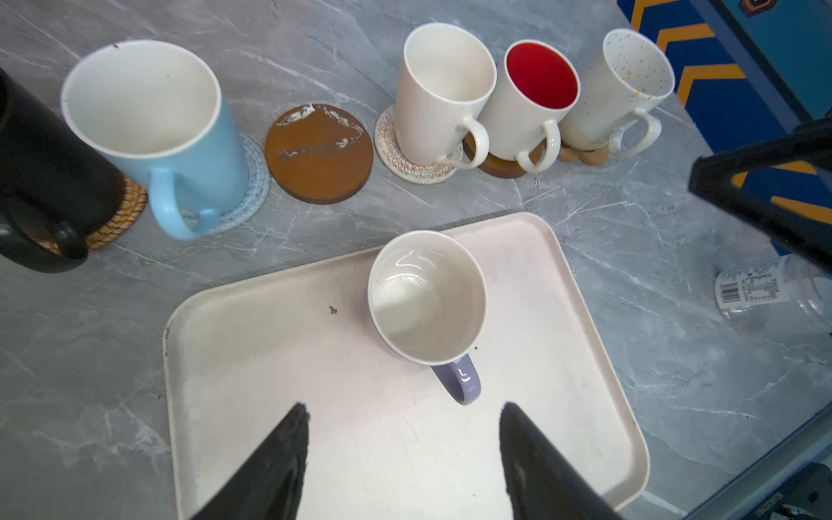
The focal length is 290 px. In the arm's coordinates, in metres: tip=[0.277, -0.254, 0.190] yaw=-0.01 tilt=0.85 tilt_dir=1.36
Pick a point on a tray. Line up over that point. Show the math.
Tray: at (270, 342)
Where the gripper would land: (358, 392)
Error right in the image ≈ -0.077 m
Error up in the image ≈ 0.038 m
Image right, in the arm's axes = (cos(yaw), sin(yaw)) = (cos(-0.01), sin(-0.01)) = (1.000, -0.010)
Image up, in the arm's axes = (-sin(yaw), cos(yaw)) = (0.010, 1.000)
Move = error right * image right + error up * image up = -0.077 * (1.000, -0.010) + 0.038 * (0.010, 1.000) = (-0.077, 0.039) m
Target = tip + move = (0.277, -0.254) + (-0.077, 0.039) = (0.200, -0.215) m
Length of the move = sqrt((-0.077)^2 + 0.039^2) = 0.086 m
Lined up before moving (within 0.02 m)? 0.086 >= 0.02, so no
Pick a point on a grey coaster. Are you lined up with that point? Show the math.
Grey coaster: at (241, 213)
Where the gripper would land: (358, 392)
Error right in the image ≈ -0.117 m
Error up in the image ≈ 0.147 m
Image right, in the arm's axes = (cos(yaw), sin(yaw)) = (cos(-0.01), sin(-0.01)) = (1.000, -0.010)
Image up, in the arm's axes = (-sin(yaw), cos(yaw)) = (0.010, 1.000)
Move = error right * image right + error up * image up = -0.117 * (1.000, -0.010) + 0.147 * (0.010, 1.000) = (-0.116, 0.148) m
Target = tip + move = (0.277, -0.254) + (-0.116, 0.148) = (0.161, -0.106) m
Length of the move = sqrt((-0.116)^2 + 0.148^2) = 0.188 m
Lined up (within 0.02 m)? 0.188 >= 0.02, so no
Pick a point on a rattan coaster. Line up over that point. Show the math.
Rattan coaster: at (134, 201)
Where the gripper would land: (358, 392)
Error right in the image ≈ -0.207 m
Error up in the image ≈ 0.150 m
Image right, in the arm's axes = (cos(yaw), sin(yaw)) = (cos(-0.01), sin(-0.01)) = (1.000, -0.010)
Image up, in the arm's axes = (-sin(yaw), cos(yaw)) = (0.010, 1.000)
Move = error right * image right + error up * image up = -0.207 * (1.000, -0.010) + 0.150 * (0.010, 1.000) = (-0.205, 0.152) m
Target = tip + move = (0.277, -0.254) + (-0.205, 0.152) = (0.072, -0.102) m
Length of the move = sqrt((-0.205)^2 + 0.152^2) = 0.255 m
Lined up before moving (within 0.02 m)? 0.255 >= 0.02, so no
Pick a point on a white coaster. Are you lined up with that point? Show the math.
White coaster: at (408, 170)
Where the gripper would land: (358, 392)
Error right in the image ≈ 0.044 m
Error up in the image ≈ 0.211 m
Image right, in the arm's axes = (cos(yaw), sin(yaw)) = (cos(-0.01), sin(-0.01)) = (1.000, -0.010)
Image up, in the arm's axes = (-sin(yaw), cos(yaw)) = (0.010, 1.000)
Move = error right * image right + error up * image up = 0.044 * (1.000, -0.010) + 0.211 * (0.010, 1.000) = (0.046, 0.211) m
Target = tip + move = (0.277, -0.254) + (0.046, 0.211) = (0.323, -0.043) m
Length of the move = sqrt(0.046^2 + 0.211^2) = 0.216 m
Lined up (within 0.02 m)? 0.216 >= 0.02, so no
